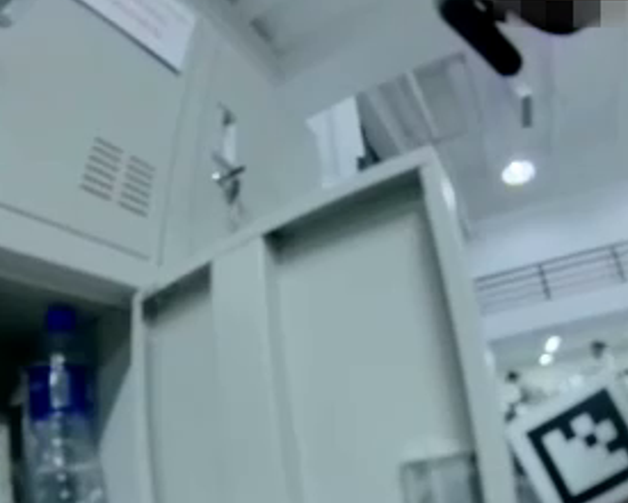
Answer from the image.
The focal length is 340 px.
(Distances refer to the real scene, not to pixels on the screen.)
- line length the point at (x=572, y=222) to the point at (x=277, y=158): 711 cm
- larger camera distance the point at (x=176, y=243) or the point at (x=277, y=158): the point at (x=277, y=158)
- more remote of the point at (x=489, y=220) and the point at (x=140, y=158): the point at (x=489, y=220)
